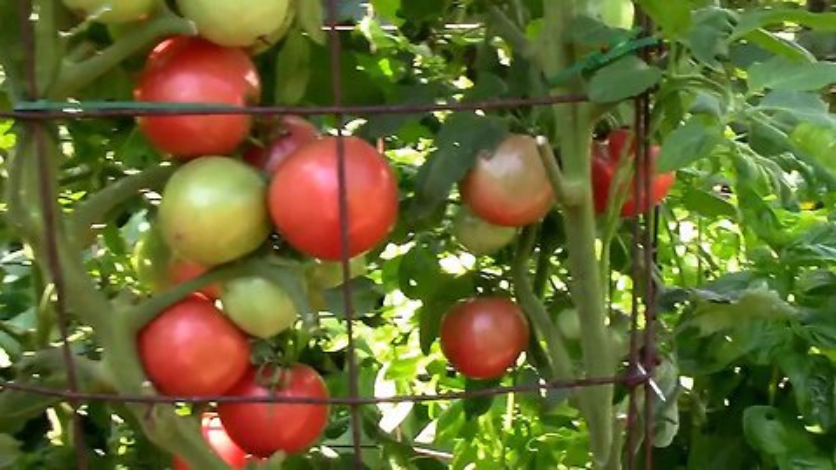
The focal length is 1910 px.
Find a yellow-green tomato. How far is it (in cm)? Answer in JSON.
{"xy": [215, 211], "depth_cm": 109.2}
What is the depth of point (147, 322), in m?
1.158
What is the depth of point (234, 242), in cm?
111.2
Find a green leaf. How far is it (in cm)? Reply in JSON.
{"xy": [739, 310], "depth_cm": 125.0}
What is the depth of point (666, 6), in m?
1.070
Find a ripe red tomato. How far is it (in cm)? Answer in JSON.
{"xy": [321, 197], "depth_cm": 109.4}
